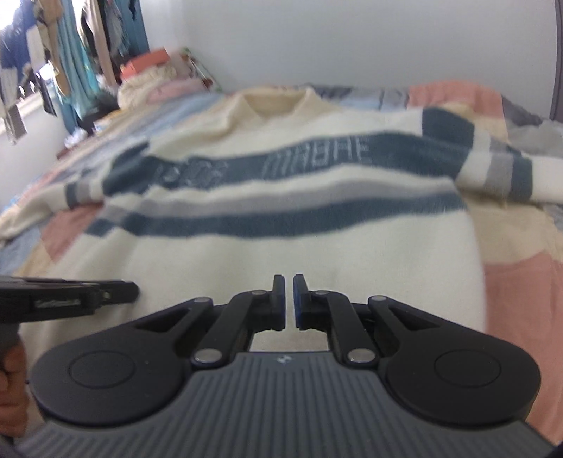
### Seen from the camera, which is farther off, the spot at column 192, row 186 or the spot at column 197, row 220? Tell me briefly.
The spot at column 192, row 186.

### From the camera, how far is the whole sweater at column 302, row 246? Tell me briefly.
It's roughly 208 mm from the lens.

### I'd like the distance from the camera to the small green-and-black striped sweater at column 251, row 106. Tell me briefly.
This photo doesn't show any small green-and-black striped sweater.

